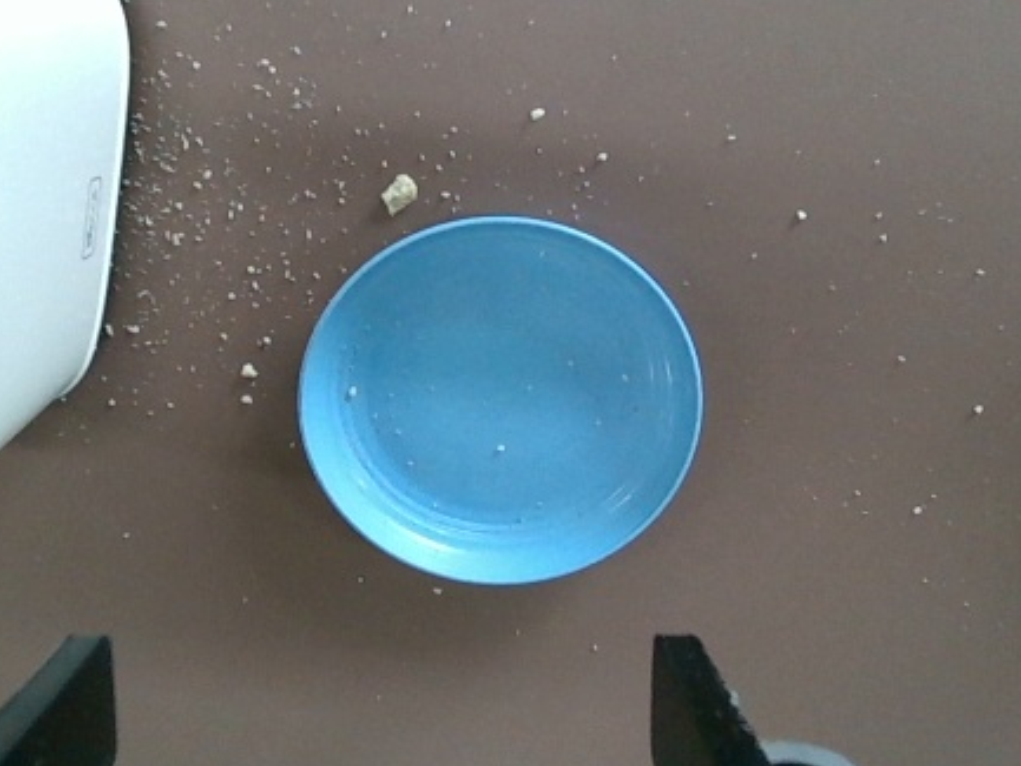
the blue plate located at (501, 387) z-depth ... 0.462 meters
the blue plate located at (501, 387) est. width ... 0.195 meters
